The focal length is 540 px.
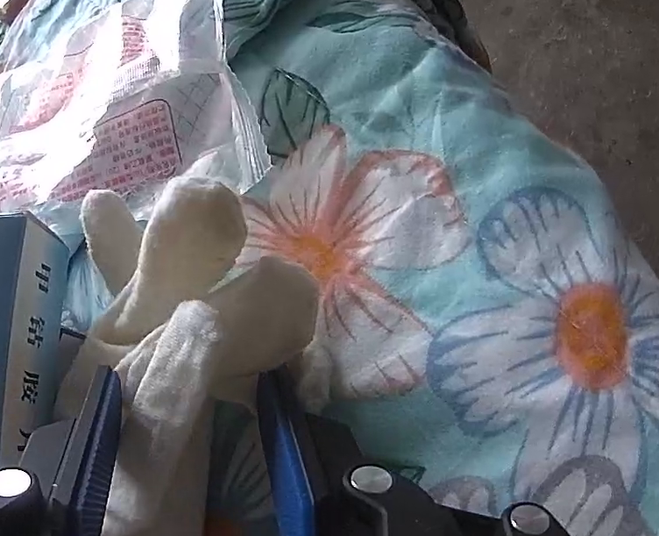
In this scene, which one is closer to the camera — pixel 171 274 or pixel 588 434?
pixel 588 434

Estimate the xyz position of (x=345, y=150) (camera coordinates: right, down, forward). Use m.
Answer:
(0.005, -0.030, 0.138)

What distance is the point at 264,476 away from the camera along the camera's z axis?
4.65 inches

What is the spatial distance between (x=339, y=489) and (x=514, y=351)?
0.043 meters

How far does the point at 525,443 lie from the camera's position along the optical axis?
3.70 inches

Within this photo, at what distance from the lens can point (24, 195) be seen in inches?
6.53

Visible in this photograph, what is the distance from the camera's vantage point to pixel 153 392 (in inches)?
4.35

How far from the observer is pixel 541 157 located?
12.1 centimetres

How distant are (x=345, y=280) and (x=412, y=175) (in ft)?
0.096

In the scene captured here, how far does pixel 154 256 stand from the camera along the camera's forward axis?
11.6 centimetres

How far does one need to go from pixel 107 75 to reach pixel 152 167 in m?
0.053

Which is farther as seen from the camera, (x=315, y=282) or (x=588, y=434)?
(x=315, y=282)

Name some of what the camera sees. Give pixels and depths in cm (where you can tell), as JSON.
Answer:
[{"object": "clear printed wrapper", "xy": [102, 92]}, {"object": "white glove", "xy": [182, 321], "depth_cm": 10.9}]

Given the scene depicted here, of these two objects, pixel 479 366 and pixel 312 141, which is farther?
pixel 312 141

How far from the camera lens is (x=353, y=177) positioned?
13.5 cm

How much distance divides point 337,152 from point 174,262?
0.172ft

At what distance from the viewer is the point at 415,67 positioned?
0.141m

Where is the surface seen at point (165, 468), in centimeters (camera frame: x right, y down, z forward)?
(-3.4, 4.5, 11.0)
